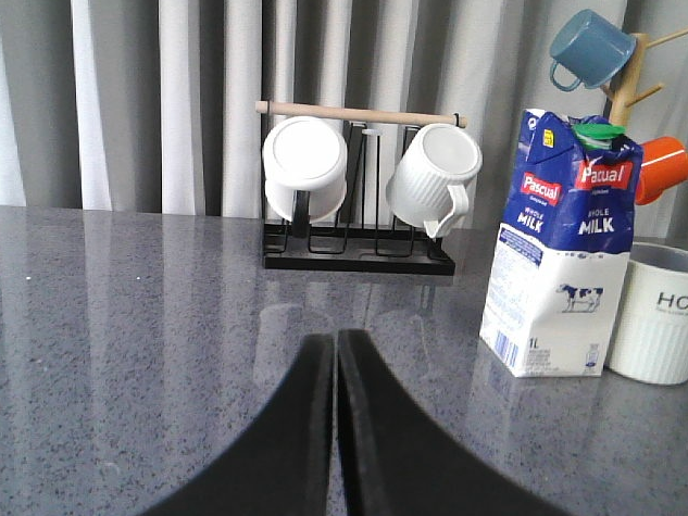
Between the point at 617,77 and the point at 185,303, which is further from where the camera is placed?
the point at 617,77

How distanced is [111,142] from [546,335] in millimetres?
597

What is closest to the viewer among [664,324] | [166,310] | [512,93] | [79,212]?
[664,324]

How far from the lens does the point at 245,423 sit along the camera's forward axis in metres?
0.34

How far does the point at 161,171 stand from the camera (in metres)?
0.78

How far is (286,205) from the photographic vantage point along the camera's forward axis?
573 millimetres

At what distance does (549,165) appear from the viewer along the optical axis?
0.39 meters

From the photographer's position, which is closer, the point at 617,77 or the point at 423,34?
the point at 617,77

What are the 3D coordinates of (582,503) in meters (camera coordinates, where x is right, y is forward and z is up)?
(0.132, 0.304, -0.136)

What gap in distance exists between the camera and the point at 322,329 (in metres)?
0.47

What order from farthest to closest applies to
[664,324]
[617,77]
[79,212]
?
1. [79,212]
2. [617,77]
3. [664,324]

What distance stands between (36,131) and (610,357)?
2.384 ft

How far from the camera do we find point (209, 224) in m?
0.73

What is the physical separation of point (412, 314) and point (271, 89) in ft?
1.30

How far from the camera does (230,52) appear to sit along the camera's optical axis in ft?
2.31

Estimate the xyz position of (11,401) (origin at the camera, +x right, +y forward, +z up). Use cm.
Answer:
(-21.0, 34.4, -9.0)

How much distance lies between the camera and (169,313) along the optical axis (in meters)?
0.47

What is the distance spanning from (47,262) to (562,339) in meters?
0.50

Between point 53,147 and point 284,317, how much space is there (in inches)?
18.57

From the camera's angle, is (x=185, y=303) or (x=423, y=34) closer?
(x=185, y=303)

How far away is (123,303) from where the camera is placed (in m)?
0.48

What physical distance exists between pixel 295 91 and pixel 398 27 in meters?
0.17

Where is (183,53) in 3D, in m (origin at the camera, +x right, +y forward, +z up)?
(-0.209, 0.688, 0.266)
